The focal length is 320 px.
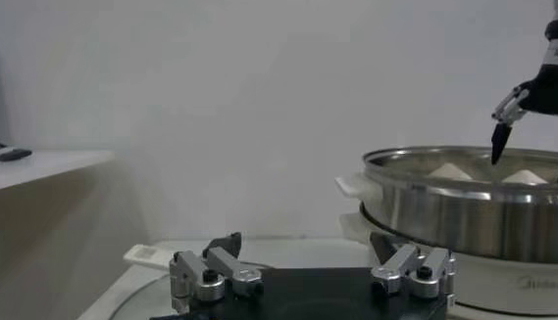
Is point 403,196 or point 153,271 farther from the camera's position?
point 153,271

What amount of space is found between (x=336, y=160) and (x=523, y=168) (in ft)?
1.10

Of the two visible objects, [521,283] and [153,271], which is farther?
[153,271]

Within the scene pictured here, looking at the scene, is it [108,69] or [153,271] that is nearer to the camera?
[153,271]

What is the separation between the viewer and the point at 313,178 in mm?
712

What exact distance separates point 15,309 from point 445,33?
1.18 m

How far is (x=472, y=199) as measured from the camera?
0.29 m

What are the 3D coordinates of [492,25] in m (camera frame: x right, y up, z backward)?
(0.430, 0.270, -0.638)

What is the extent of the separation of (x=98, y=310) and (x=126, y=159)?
1.129 feet

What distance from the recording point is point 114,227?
0.76 meters

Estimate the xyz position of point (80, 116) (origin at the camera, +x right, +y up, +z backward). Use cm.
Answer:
(-43.2, 9.4, -71.4)

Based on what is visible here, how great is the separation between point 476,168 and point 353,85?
0.943 ft

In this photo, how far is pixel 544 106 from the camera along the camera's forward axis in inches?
16.33

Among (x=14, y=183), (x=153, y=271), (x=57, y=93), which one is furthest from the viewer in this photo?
(x=57, y=93)

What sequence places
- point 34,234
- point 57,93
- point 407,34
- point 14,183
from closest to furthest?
point 14,183, point 407,34, point 57,93, point 34,234

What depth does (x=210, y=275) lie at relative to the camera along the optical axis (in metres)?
0.16

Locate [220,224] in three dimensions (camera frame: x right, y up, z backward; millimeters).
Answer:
(-134, -148, -742)

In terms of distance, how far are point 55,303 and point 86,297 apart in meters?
0.08

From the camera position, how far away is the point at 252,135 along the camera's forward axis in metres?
0.70

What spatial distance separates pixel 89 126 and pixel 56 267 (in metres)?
0.36

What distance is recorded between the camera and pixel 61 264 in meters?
0.78

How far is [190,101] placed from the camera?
69.6 cm

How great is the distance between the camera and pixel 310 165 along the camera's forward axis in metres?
0.71
